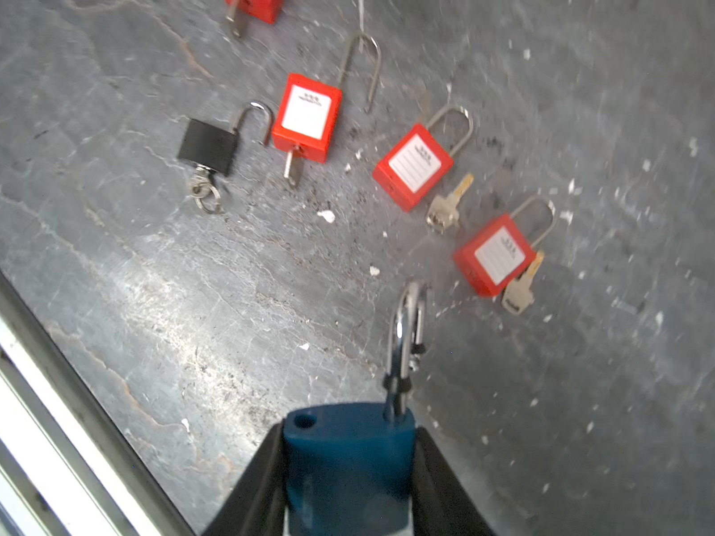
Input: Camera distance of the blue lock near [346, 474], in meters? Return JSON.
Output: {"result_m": 0.080}
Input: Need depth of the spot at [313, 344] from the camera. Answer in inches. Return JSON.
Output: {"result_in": 8.5}
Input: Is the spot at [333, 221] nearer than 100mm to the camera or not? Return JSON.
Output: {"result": false}
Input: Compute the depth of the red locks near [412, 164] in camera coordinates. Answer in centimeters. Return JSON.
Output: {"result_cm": 21.6}
